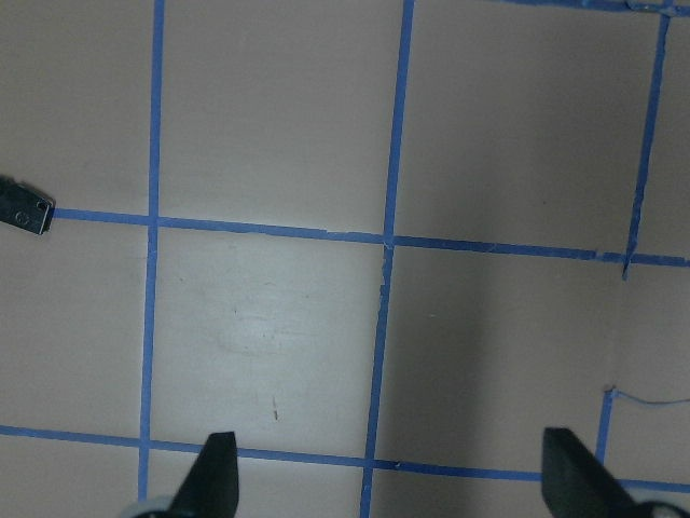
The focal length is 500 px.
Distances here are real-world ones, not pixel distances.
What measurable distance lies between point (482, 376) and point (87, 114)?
480mm

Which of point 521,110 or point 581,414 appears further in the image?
point 581,414

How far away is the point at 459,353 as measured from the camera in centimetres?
51.9

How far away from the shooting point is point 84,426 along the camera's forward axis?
53.6 cm

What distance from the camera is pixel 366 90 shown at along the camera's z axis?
0.49 m

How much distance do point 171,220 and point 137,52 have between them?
0.17 m

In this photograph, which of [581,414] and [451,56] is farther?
[581,414]

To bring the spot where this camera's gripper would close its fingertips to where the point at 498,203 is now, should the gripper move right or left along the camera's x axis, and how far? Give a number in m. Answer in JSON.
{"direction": "right", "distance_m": 0.138}

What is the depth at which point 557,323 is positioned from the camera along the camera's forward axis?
51.3 cm

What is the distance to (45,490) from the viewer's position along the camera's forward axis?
0.55 metres

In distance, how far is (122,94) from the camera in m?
0.49

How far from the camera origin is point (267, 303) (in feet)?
1.70

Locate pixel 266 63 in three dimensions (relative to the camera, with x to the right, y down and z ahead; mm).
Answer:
(-79, -193, 489)

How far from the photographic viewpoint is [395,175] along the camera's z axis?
49.9 cm

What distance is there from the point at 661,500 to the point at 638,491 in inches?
1.02

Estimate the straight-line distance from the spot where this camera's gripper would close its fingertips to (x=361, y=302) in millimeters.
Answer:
355

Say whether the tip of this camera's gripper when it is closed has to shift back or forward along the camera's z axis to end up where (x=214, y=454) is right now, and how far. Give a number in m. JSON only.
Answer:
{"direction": "back", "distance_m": 0.031}

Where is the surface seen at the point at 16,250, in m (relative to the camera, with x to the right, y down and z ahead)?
(-0.342, -0.010, 0.515)

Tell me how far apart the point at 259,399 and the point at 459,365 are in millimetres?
214

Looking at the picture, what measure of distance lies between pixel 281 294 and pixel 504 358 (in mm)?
240

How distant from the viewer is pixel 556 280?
508mm

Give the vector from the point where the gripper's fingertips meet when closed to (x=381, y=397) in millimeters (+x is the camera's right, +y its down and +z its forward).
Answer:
(22, 86, 365)

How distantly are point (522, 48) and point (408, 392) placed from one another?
36.2 cm

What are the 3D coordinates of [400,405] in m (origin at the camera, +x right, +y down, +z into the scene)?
(0.055, 0.152, 0.526)

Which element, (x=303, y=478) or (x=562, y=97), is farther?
(x=303, y=478)
